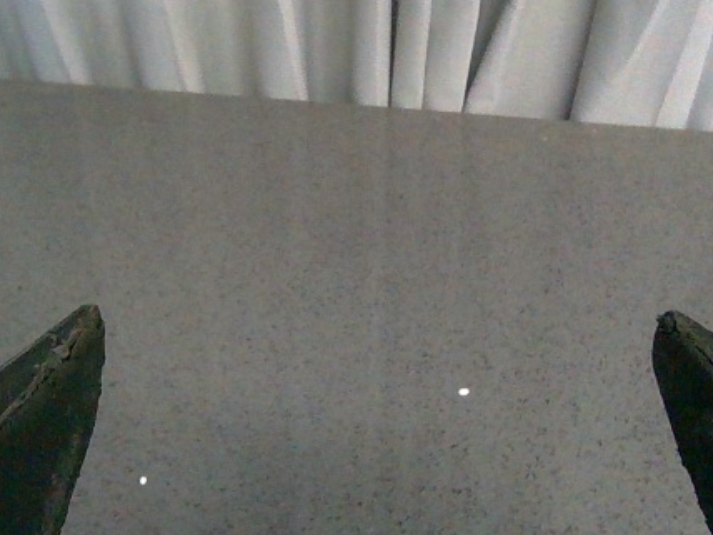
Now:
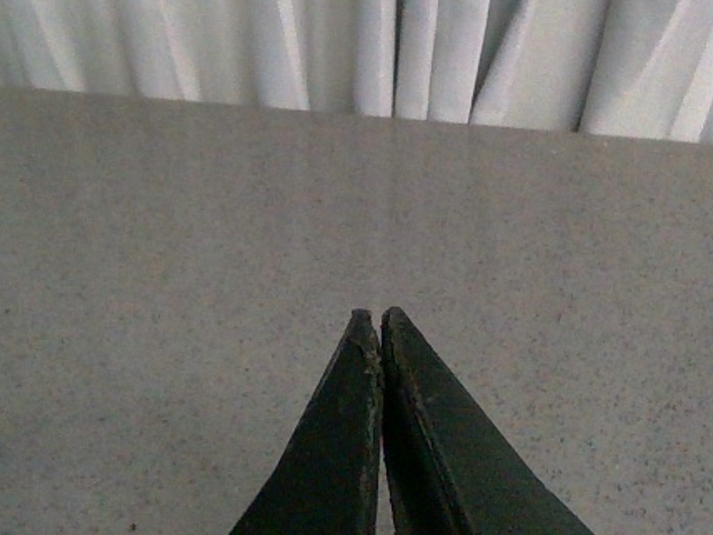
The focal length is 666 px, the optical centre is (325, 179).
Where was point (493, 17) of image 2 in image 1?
[485, 8]
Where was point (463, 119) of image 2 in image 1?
[457, 108]
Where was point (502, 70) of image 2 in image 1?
[494, 60]
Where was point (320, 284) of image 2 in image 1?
[319, 261]
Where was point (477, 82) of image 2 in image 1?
[470, 73]
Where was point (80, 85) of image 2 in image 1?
[86, 79]
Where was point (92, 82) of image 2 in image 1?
[97, 76]
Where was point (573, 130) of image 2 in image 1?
[564, 119]
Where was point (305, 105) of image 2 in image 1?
[304, 96]
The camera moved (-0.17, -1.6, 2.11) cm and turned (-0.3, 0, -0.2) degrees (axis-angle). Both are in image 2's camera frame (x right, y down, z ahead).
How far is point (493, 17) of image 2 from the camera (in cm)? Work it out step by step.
In image 1: (485, 8)
Lens distortion: small
Corrected for the turn = (485, 8) rotated by (0.3, 0, 0.2) degrees = (486, 5)
Shift in y = 5 − 17 = -12 px
Pixels from centre = 5 − 179 = -174 px
Depth = (focal length × move down − pixels from centre × move ahead) / shift = (666 × (-1.6) − (-174) × 2.11) / (-12) = (-1065.6 − (-367.14)) / (-12) = -698.46 / (-12) = 58.2 cm
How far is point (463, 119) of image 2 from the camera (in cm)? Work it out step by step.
In image 1: (457, 108)
Lens distortion: small
Corrected for the turn = (457, 108) rotated by (0.3, 0, 0.2) degrees = (457, 105)
Shift in y = 105 − 119 = -14 px
Pixels from centre = 105 − 179 = -74 px
Depth = (focal length × move down − pixels from centre × move ahead) / shift = (666 × (-1.6) − (-74) × 2.11) / (-14) = (-1065.6 − (-156.14)) / (-14) = -909.46 / (-14) = 65.0 cm
